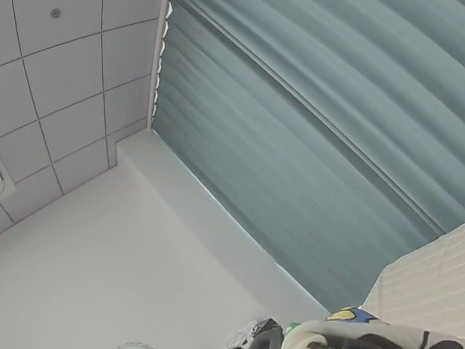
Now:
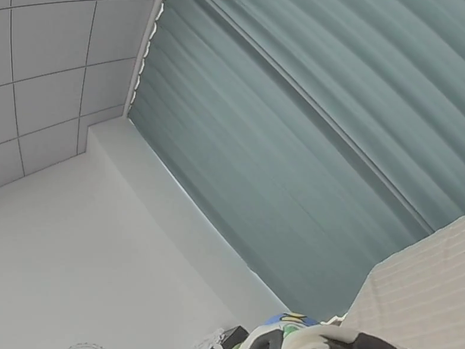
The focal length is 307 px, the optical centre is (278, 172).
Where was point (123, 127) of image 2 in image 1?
[149, 138]
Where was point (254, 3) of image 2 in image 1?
[249, 18]
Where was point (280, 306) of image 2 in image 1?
[310, 299]
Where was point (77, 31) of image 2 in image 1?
[89, 63]
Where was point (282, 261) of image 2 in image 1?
[307, 257]
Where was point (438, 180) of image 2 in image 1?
[444, 183]
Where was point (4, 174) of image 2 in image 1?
[44, 196]
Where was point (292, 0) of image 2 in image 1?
[284, 12]
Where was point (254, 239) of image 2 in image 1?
[279, 237]
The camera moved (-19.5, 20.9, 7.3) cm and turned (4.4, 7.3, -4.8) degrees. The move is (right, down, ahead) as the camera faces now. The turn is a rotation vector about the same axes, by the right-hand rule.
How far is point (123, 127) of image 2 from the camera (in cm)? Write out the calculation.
Match in image 1: (149, 138)
Lens distortion: too large to triangulate
Depth: about 306.4 cm
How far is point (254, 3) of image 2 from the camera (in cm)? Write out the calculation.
Match in image 1: (249, 18)
Lens distortion: too large to triangulate
Depth: about 182.8 cm
